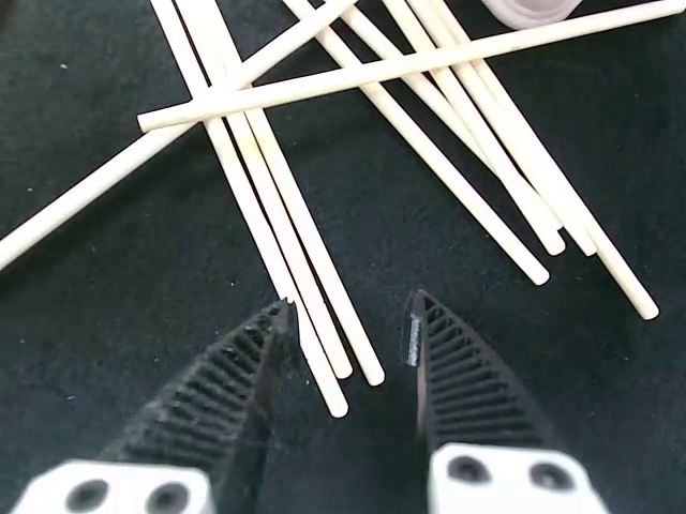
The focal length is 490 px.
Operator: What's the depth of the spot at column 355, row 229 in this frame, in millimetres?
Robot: Measured from the camera, the spot at column 355, row 229 is 162 mm away.
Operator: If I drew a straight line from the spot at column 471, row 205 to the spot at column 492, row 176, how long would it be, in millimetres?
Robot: The straight-line distance between the spot at column 471, row 205 and the spot at column 492, row 176 is 14 mm.
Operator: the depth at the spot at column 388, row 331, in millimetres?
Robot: The camera sees the spot at column 388, row 331 at a depth of 163 mm.
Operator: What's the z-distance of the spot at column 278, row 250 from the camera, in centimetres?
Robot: The spot at column 278, row 250 sits 15.7 cm from the camera.
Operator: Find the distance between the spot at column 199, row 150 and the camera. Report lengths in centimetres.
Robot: The estimated depth of the spot at column 199, row 150 from the camera is 15.7 cm.
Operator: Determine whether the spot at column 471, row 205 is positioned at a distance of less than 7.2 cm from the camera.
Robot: no
